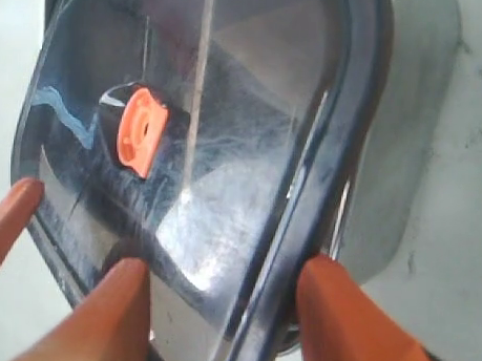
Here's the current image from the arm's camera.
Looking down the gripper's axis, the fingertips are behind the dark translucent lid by 4.1 cm.
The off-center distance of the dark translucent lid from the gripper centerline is 0.7 cm right.
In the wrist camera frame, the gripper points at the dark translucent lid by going up.
